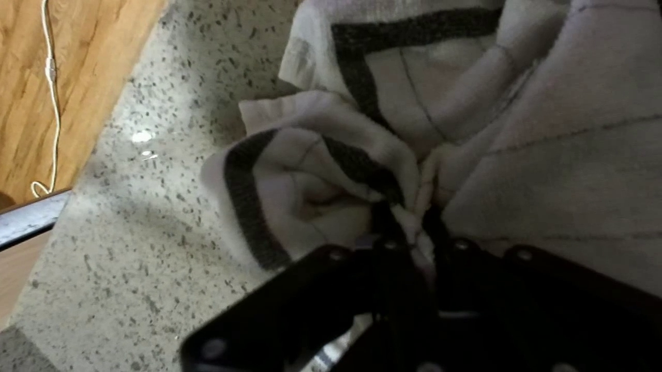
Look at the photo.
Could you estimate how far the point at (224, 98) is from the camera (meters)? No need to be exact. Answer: 0.20 m
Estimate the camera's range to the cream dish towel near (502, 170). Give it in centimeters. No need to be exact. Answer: 14 cm
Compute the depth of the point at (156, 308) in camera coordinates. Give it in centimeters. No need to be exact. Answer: 28 cm
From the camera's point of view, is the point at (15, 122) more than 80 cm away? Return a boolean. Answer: true
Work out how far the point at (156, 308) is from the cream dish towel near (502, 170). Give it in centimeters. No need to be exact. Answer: 25 cm
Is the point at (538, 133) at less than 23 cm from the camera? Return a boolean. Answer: true
